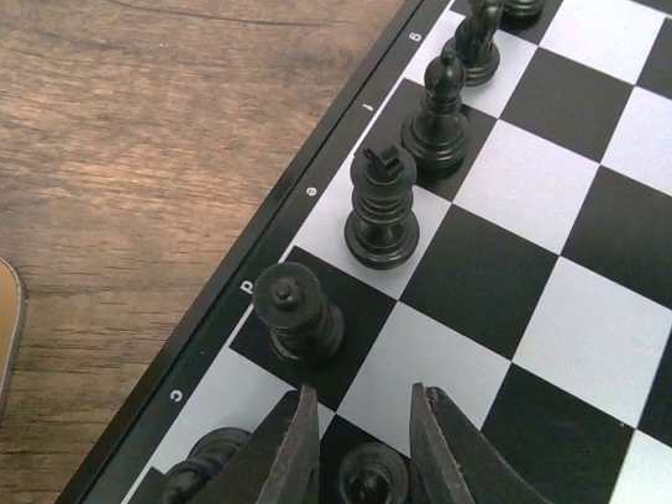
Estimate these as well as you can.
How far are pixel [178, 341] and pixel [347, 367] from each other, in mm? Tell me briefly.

Straight-line distance, pixel [178, 341] to pixel [347, 367]: 44 mm.

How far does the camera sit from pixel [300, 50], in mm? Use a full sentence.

The estimated depth of pixel [300, 50] from the camera is 176 mm.

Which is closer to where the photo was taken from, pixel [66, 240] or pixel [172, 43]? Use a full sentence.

Pixel [66, 240] and pixel [172, 43] differ in depth, and the closer of them is pixel [66, 240].

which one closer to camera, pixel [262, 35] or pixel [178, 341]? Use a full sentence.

Out of pixel [262, 35] and pixel [178, 341], closest to the camera is pixel [178, 341].

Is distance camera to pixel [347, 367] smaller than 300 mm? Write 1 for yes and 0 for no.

1

